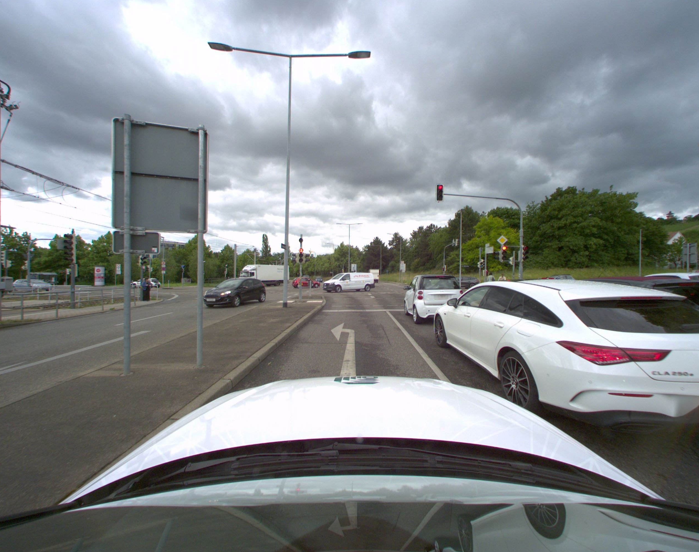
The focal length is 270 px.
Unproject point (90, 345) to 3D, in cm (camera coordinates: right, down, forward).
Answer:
(-592, 158, 619)

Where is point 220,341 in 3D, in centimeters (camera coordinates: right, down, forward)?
(-275, 137, 572)

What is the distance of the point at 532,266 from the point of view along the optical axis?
50871 millimetres

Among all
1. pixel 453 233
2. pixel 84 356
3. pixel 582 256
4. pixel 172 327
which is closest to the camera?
pixel 84 356

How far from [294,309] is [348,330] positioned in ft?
12.9

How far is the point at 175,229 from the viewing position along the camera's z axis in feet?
13.8

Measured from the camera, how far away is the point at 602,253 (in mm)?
46771

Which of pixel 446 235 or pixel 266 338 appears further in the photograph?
pixel 446 235

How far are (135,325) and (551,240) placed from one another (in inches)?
2473

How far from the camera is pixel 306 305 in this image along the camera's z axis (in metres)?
12.6

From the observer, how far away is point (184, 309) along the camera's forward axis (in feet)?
42.3

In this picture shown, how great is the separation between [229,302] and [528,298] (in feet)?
42.7

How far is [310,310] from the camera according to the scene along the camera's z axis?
1088cm

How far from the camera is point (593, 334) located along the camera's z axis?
2.27 metres

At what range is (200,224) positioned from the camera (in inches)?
164

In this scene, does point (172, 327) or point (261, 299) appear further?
point (261, 299)

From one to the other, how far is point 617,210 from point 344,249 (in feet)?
177

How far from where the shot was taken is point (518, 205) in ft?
50.5

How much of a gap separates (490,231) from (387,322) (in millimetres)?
55371

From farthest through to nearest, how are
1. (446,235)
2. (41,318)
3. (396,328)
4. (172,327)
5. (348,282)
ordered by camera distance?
1. (446,235)
2. (348,282)
3. (41,318)
4. (172,327)
5. (396,328)

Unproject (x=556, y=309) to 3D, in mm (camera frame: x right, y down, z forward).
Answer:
(2074, 336, 2669)

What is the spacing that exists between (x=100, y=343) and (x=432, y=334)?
26.1ft
